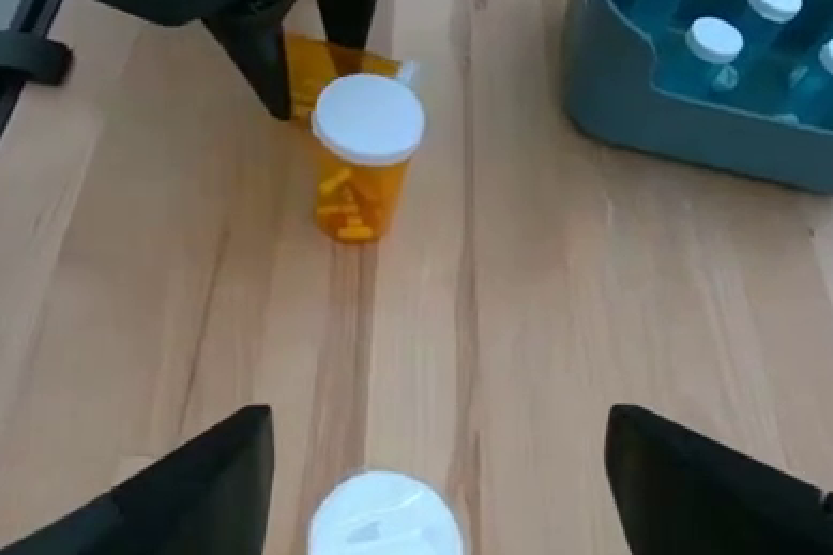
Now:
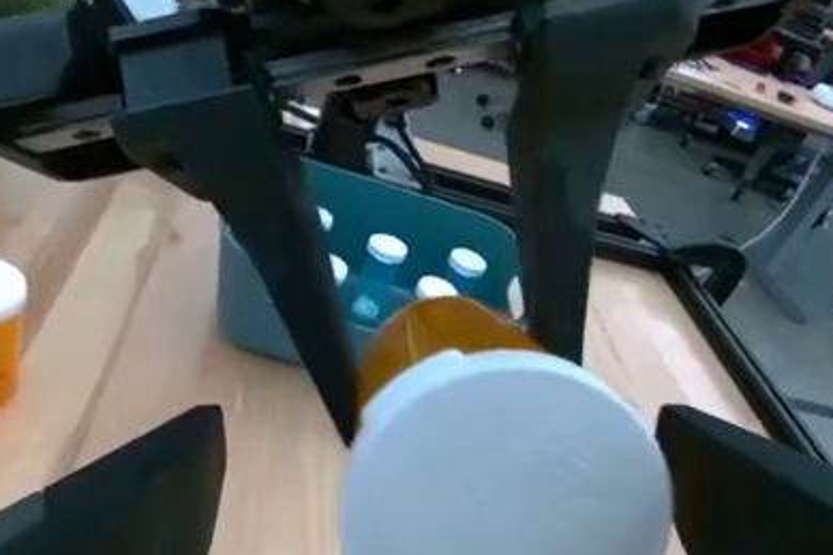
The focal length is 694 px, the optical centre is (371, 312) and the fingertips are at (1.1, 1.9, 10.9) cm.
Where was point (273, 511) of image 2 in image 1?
[678, 332]
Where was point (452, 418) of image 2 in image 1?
out of view
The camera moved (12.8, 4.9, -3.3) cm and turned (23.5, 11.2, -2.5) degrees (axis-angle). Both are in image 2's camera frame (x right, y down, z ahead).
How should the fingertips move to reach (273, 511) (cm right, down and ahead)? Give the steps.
Same point in image 1: (678, 332)
Lens distortion: small
Without the rotation = (678, 332) rotated by (-23.5, -11.2, 2.5) degrees = (540, 638)
Shift in x = 540 - 273 = 267 px
Pixels from centre = 540 - 371 = 169 px
Depth = (focal length · move right - pixels from centre · move ahead) / shift = (694 · 12.8 - 169 · (-3.3)) / 267 = (8883.2 - (-557.7)) / 267 = 9440.9 / 267 = 35.4 cm
Right of the camera = (x - centre x) · depth / focal length = (273 - 371) · 35.4 / 694 = -5.0 cm
Down from the camera = (y - centre y) · depth / focal length = (511 - 312) · 35.4 / 694 = 10.2 cm
Offset = (right, down, depth) - fingertips = (-5.0, 10.2, 35.4) - (1.1, 1.9, 10.9) = (-6.1, 8.3, 24.5) cm
Between the fingers? no
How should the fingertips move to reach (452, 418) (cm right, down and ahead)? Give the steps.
Same point in image 1: out of view, so can't triangulate
Estimated depth ≈ 8.9 cm
Right of the camera = (x - centre x) · depth / focal length = (452 - 371) · 8.9 / 694 = 1.0 cm
Down from the camera = (y - centre y) · depth / focal length = (418 - 312) · 8.9 / 694 = 1.4 cm
Offset = (right, down, depth) - fingertips = (1.0, 1.4, 8.9) - (1.1, 1.9, 10.9) = (-0.1, -0.5, -2.0) cm
Between the fingers? maybe
